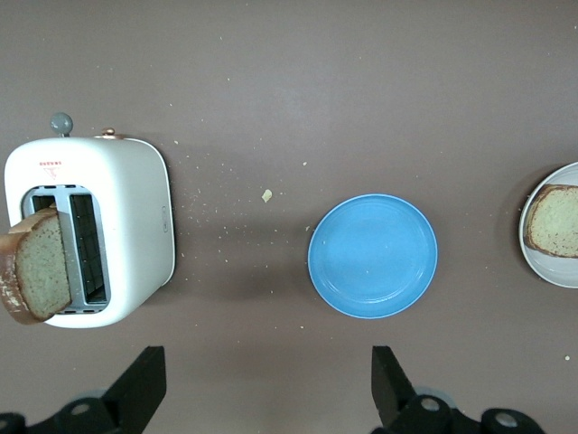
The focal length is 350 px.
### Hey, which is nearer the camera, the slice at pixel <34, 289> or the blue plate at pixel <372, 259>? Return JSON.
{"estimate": "slice"}

